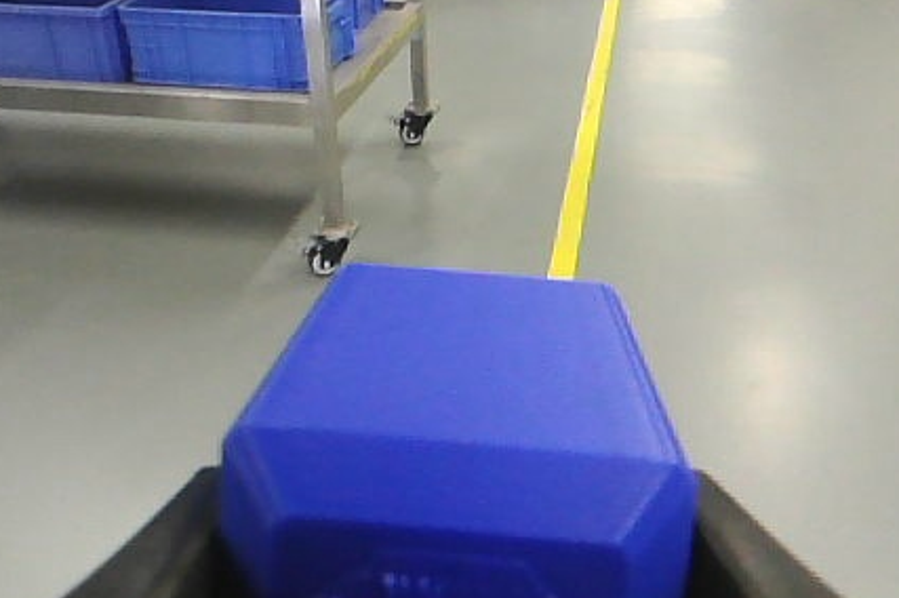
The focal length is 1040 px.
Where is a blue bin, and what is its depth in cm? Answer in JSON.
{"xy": [460, 512], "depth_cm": 8.9}
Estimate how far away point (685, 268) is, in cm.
220.4
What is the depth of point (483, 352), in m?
0.117
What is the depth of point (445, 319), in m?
0.130
